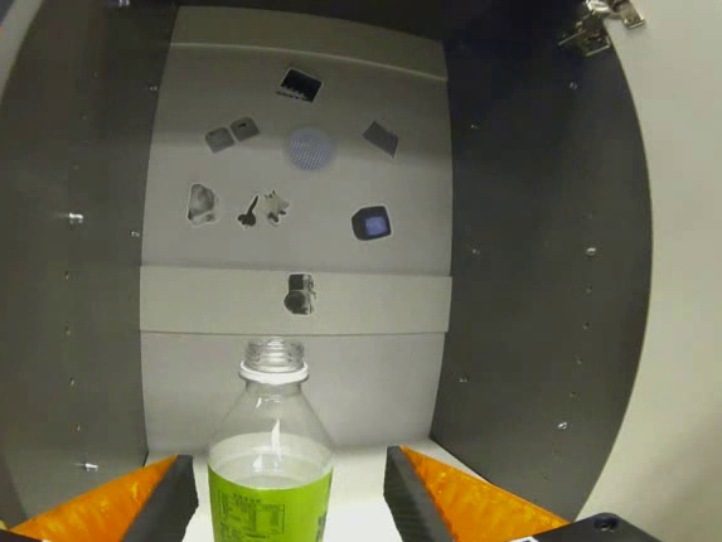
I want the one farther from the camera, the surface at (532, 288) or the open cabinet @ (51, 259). surface at (532, 288)
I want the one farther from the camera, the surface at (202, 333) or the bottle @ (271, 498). surface at (202, 333)
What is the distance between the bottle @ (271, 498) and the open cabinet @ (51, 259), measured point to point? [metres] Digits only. 0.162
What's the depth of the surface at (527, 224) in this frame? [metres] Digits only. 0.368
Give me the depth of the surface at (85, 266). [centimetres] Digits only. 19.9
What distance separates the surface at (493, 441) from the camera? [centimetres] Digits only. 37.2
